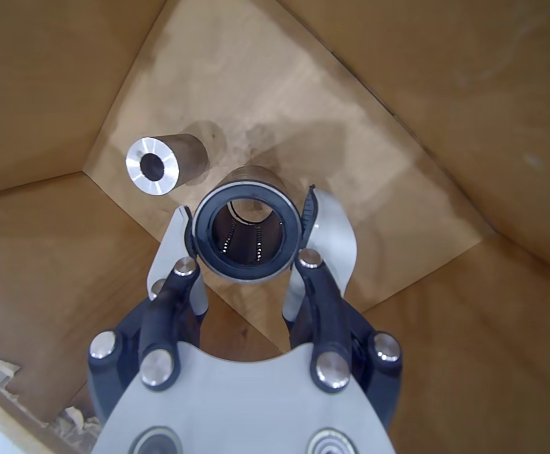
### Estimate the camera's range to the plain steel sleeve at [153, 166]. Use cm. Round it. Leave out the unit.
15

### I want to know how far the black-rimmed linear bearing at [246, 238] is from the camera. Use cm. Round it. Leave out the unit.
13

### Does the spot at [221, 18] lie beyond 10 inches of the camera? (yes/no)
no

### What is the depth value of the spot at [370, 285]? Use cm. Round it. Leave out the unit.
21

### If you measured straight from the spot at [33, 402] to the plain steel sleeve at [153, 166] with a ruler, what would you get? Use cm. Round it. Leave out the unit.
14

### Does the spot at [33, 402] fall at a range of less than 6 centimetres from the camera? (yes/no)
no

